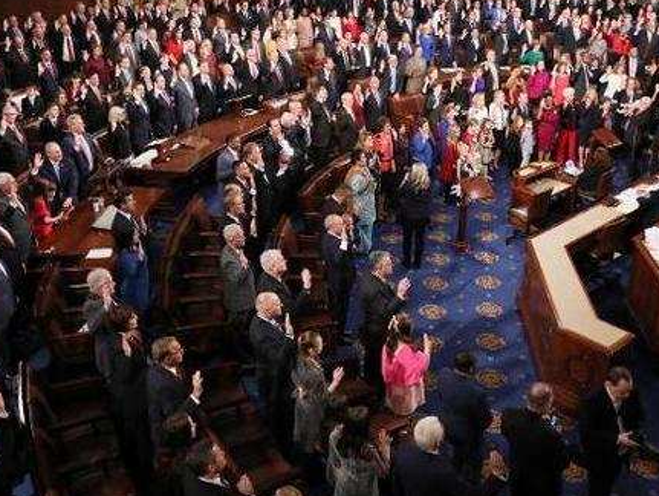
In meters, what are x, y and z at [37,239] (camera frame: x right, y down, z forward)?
(-3.13, -0.09, 7.95)

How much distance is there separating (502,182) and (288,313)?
22.4 ft

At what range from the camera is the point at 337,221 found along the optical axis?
7.13 metres

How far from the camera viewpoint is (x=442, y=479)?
423cm

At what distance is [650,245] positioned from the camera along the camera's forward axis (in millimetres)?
7742

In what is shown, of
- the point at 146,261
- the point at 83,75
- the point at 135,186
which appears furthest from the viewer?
the point at 83,75

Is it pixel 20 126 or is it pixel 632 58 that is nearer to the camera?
pixel 20 126

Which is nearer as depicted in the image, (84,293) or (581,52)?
(84,293)

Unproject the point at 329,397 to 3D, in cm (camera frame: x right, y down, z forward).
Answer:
(0, 107, 521)

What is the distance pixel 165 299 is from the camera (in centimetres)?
691

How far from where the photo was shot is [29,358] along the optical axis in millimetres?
7452

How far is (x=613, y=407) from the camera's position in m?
4.87

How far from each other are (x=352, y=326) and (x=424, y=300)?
96 centimetres

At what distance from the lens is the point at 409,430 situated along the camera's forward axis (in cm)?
564

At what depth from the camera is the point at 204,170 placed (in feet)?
36.8

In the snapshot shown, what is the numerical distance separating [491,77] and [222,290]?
7947 mm

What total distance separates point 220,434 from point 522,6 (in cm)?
1783

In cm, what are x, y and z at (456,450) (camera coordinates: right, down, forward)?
(94, 149, 534)

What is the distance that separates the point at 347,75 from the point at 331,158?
4.07m

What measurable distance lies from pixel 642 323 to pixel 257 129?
20.7 ft

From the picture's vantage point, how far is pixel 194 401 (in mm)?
4985

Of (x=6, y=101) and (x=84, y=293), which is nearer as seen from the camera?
(x=84, y=293)

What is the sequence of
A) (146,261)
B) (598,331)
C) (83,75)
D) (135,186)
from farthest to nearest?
1. (83,75)
2. (135,186)
3. (146,261)
4. (598,331)
